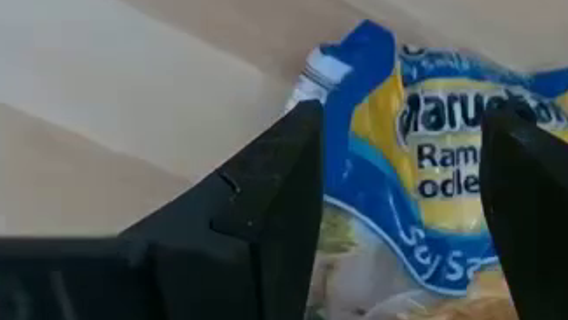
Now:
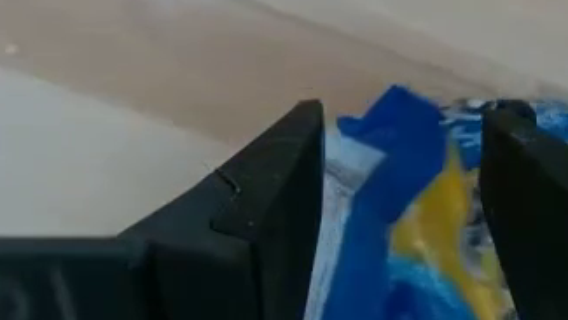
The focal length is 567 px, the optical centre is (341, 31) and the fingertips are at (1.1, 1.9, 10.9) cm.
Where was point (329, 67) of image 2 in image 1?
[316, 10]
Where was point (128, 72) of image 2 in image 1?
[177, 1]
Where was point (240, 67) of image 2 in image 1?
[254, 5]
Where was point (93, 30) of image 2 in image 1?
out of view
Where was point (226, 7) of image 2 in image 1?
out of view
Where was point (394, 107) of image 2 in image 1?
[363, 36]
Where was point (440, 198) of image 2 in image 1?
[385, 97]
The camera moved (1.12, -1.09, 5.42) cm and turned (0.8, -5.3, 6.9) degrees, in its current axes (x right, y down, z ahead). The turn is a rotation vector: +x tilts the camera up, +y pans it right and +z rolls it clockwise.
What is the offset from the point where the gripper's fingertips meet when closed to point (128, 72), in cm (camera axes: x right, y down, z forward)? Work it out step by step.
Match in image 1: (177, 1)
Lens distortion: small
With the camera's turn undone = (177, 1) rotated by (-0.8, 5.3, -6.9) degrees = (231, 26)
Parallax in x = 231 - 128 = 103 px
Pixels from centre = 231 - 341 = -110 px
Depth = (focal length * move right - pixels from centre * move ahead) / parallax = (567 * 1.12 - (-110) * 5.42) / 103 = (635.04 - (-596.2)) / 103 = 1231.24 / 103 = 12.0 cm
Right of the camera = (x - centre x) * depth / focal length = (128 - 341) * 12.0 / 567 = -4.5 cm
Down from the camera = (y - centre y) * depth / focal length = (72 - 31) * 12.0 / 567 = 0.9 cm
Offset = (right, down, depth) - fingertips = (-4.5, 0.9, 12.0) - (1.1, 1.9, 10.9) = (-5.6, -1.0, 1.1) cm
Between the fingers? no
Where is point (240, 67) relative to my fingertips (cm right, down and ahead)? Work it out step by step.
Match in image 1: (254, 5)
Lens distortion: small
With the camera's turn undone = (254, 5) rotated by (-0.8, 5.3, -6.9) degrees = (305, 21)
Parallax in x = 305 - 240 = 65 px
Pixels from centre = 305 - 341 = -36 px
Depth = (focal length * move right - pixels from centre * move ahead) / parallax = (567 * 1.12 - (-36) * 5.42) / 65 = (635.04 - (-195.12)) / 65 = 830.16 / 65 = 12.8 cm
Right of the camera = (x - centre x) * depth / focal length = (240 - 341) * 12.8 / 567 = -2.3 cm
Down from the camera = (y - centre y) * depth / focal length = (67 - 31) * 12.8 / 567 = 0.8 cm
Offset = (right, down, depth) - fingertips = (-2.3, 0.8, 12.8) - (1.1, 1.9, 10.9) = (-3.4, -1.1, 1.9) cm
Between the fingers? no
